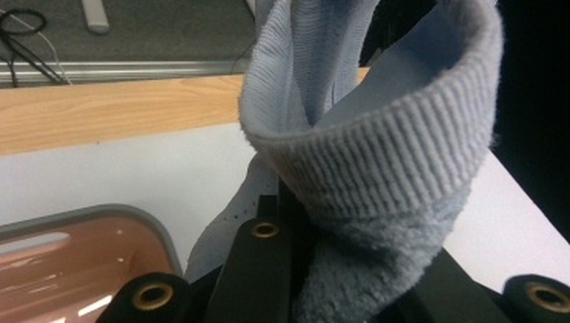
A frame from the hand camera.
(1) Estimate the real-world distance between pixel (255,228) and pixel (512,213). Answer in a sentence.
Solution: As the crow flies, pixel (255,228) to pixel (512,213) is 57.5 centimeters.
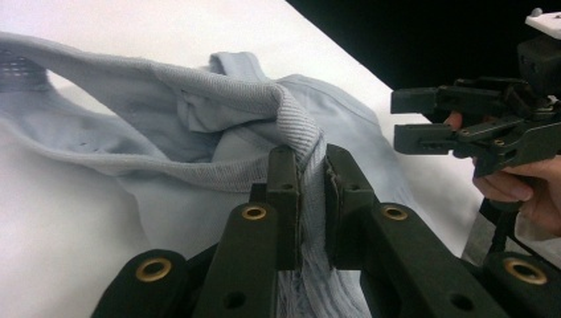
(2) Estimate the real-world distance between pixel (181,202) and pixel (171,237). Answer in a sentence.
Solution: As the crow flies, pixel (181,202) to pixel (171,237) is 2.3 centimeters.
